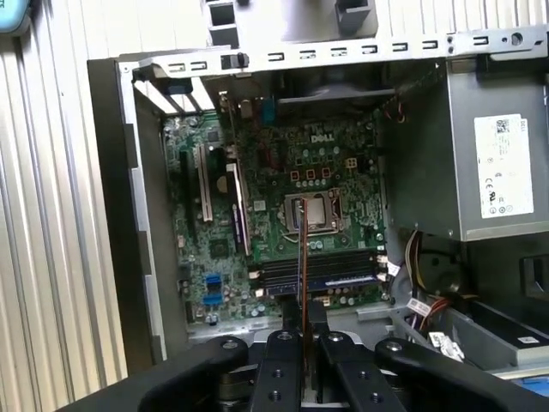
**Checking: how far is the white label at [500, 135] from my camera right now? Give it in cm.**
roughly 26.0 cm

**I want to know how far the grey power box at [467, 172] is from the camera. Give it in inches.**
roughly 10.3 in

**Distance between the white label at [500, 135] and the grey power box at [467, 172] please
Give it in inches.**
roughly 1.5 in

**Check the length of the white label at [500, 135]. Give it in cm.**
roughly 7.7 cm

